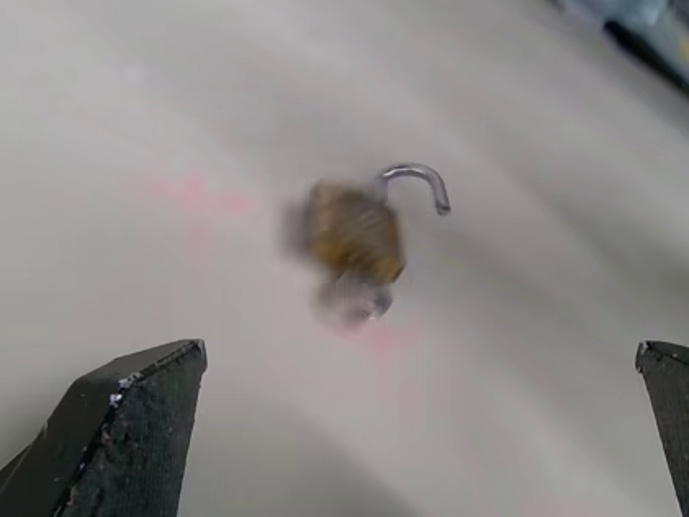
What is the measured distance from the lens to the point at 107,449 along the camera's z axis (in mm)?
67

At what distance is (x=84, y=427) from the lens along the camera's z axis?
6.6 centimetres

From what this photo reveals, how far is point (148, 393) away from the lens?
0.258ft

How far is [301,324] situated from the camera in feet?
0.471

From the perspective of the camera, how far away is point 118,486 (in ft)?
0.228

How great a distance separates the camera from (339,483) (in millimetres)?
112

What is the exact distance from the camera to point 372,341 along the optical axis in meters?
0.151

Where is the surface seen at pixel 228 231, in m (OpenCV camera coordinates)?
(-0.028, -0.006, 0.155)

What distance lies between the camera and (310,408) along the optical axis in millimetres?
123

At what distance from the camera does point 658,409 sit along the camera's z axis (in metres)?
0.094

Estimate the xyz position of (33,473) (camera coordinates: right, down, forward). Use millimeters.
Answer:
(-30, 21, 62)

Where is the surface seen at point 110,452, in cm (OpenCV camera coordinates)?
(-2.5, 2.1, 6.8)
